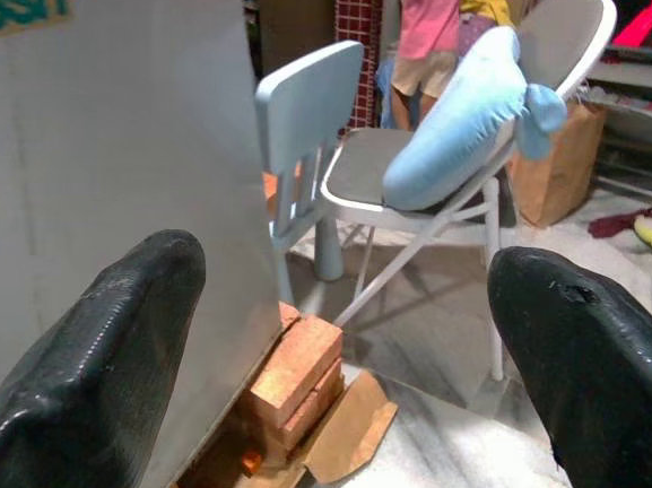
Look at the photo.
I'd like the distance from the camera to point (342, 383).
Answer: about 0.934 metres
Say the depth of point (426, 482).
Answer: about 0.824 metres
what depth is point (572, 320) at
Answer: about 0.074 metres
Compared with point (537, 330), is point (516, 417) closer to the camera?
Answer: no
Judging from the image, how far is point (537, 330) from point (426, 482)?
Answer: about 0.859 metres
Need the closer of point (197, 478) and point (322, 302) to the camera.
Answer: point (197, 478)
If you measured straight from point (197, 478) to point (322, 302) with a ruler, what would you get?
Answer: about 0.490 metres
